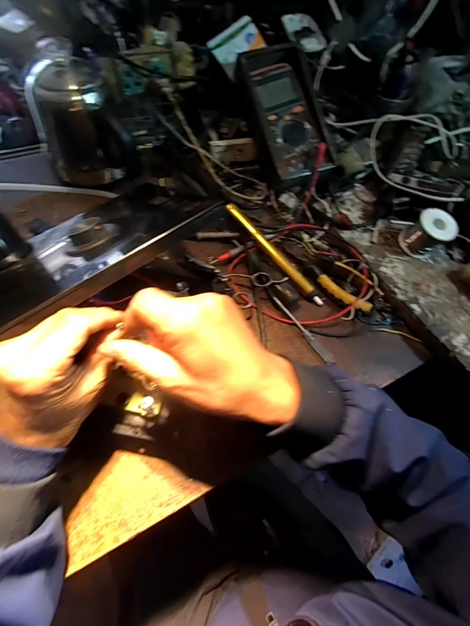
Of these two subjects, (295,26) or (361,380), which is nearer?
(361,380)

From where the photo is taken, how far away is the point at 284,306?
1.336ft

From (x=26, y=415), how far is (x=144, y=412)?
0.400ft

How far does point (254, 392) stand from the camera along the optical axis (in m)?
0.21

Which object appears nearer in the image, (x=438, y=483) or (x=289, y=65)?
(x=438, y=483)

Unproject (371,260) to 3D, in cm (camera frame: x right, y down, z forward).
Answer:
(20.2, -7.8, 44.0)

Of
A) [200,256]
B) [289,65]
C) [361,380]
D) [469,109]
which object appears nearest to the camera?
[361,380]

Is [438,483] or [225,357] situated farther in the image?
[438,483]

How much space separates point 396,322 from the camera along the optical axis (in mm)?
423

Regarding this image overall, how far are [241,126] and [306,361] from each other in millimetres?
433

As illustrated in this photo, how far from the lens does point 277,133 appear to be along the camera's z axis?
1.567ft

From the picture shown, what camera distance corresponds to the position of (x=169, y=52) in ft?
1.46

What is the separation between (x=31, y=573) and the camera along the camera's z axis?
0.725 feet

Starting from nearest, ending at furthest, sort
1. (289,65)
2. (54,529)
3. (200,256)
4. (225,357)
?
(225,357), (54,529), (200,256), (289,65)

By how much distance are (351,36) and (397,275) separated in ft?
1.70

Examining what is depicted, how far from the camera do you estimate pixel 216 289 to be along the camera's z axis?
0.41 metres

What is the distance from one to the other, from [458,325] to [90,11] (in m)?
0.69

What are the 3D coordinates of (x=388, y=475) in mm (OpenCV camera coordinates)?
(127, 135, 246)

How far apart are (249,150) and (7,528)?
575 millimetres

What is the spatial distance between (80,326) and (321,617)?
31.2cm

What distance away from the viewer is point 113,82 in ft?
1.46

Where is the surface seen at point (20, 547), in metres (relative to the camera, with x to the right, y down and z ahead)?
(-0.149, 0.163, 0.207)

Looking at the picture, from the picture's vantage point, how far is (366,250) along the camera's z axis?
1.470 feet
